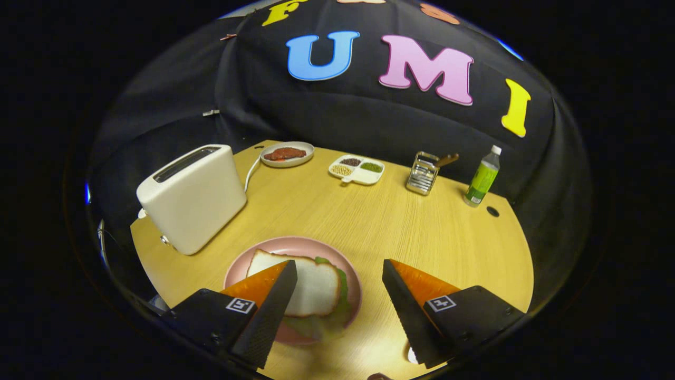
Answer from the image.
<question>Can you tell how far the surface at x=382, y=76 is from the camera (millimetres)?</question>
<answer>~448 mm</answer>
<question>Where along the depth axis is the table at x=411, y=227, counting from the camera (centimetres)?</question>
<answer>~33.6 cm</answer>
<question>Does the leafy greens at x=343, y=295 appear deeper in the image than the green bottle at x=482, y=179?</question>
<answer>no</answer>
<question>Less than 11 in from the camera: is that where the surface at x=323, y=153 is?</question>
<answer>no</answer>
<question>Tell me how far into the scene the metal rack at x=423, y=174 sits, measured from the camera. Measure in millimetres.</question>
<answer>~436 mm</answer>
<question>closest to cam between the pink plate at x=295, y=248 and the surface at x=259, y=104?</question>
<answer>the pink plate at x=295, y=248</answer>
